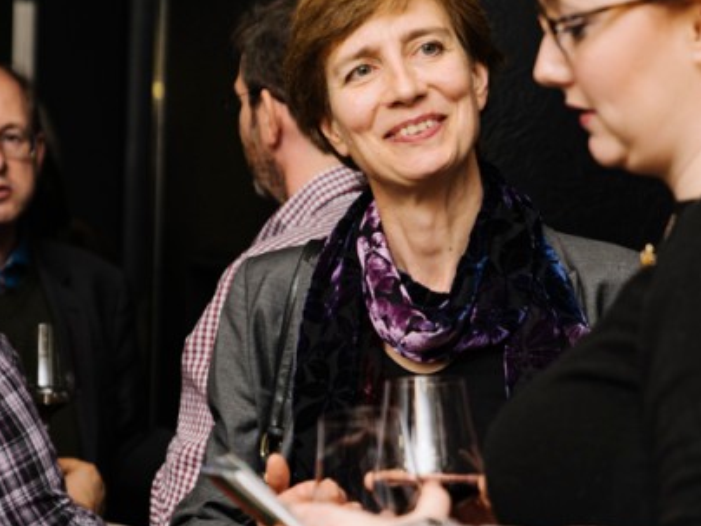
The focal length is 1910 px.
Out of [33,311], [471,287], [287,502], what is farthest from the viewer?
[33,311]

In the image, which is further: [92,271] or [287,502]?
[92,271]

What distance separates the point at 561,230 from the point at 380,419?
137 centimetres

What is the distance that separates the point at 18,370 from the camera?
2908 mm

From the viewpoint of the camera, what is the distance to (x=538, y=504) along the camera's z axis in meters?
1.71

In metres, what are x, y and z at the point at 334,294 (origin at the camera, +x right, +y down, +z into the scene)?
(-0.02, 0.04, 2.66)

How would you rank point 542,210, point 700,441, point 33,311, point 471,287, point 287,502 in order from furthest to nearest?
point 33,311, point 542,210, point 471,287, point 287,502, point 700,441

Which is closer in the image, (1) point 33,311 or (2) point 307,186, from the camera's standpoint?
(2) point 307,186

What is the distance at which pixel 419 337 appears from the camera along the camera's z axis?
2.59 metres

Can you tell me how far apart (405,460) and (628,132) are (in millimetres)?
389

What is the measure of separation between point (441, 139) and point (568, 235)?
35cm

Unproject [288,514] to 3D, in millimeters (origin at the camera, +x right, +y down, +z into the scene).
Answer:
(-56, 231, 1756)

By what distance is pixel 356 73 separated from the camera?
2.73 m

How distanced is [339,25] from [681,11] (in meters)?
1.07

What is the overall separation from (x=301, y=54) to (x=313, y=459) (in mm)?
602

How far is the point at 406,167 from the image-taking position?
2666 mm

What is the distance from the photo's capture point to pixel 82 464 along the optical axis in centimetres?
366

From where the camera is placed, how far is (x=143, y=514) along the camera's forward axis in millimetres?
4590

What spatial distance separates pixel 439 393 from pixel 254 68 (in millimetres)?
1650

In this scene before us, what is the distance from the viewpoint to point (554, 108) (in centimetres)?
317

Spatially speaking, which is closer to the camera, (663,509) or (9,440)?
(663,509)

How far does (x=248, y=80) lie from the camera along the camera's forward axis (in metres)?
3.45

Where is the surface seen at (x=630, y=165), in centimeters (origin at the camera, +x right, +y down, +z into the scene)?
(26, -9, 178)
